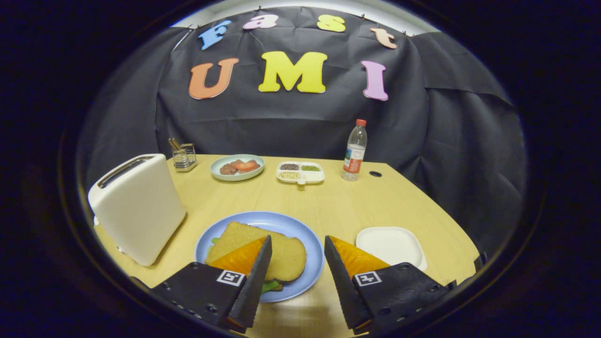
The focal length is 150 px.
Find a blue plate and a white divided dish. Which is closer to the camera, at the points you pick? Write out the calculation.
Blue plate: pixel (310, 243), depth ≈ 22.3 cm
White divided dish: pixel (301, 172), depth ≈ 52.8 cm
Comparison: 22.3 < 52.8
Closer: blue plate
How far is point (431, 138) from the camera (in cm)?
68.1
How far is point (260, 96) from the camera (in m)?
0.676
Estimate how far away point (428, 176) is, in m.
0.726
